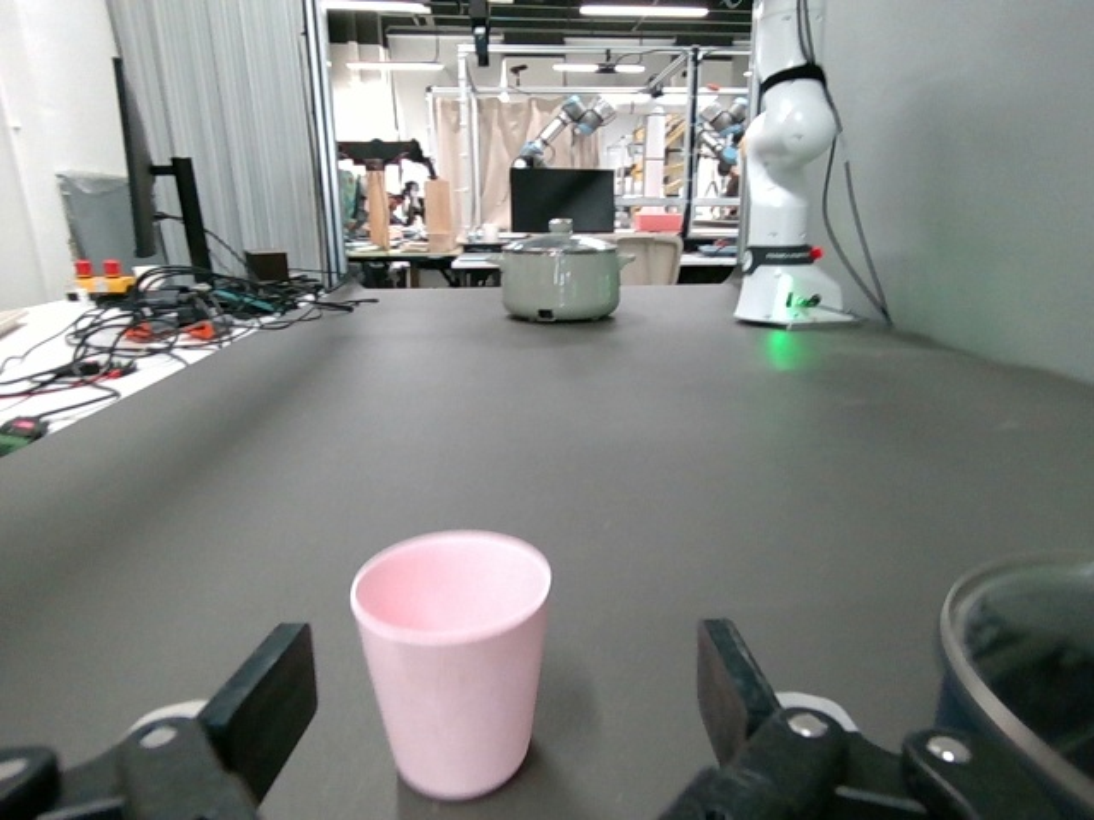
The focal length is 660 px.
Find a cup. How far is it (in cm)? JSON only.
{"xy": [450, 605], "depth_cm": 28.8}
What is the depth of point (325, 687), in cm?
31.9
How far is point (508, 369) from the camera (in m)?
0.933
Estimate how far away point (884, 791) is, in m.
0.099
